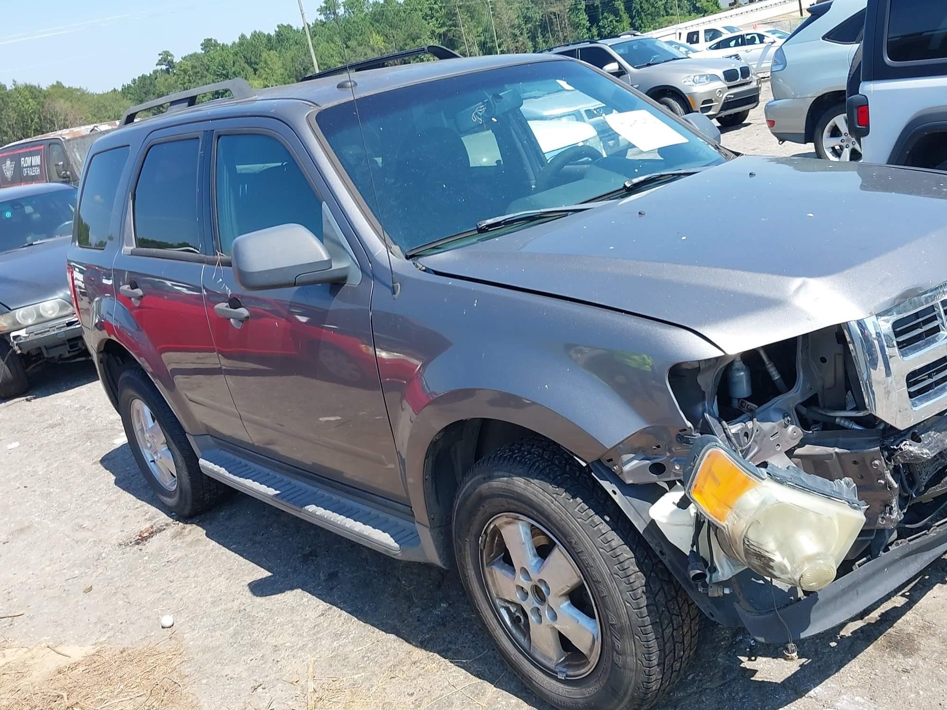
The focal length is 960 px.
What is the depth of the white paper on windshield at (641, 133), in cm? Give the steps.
Opposite edges: (604, 116), (688, 141)
Actual span ≈ 36.7 cm
Apparent span = √((688 - 604)² + (141 - 116)²) = 88 px
Depth = focal length × actual span / apparent span = 960 × 36.7 / 88 = 400.4 cm
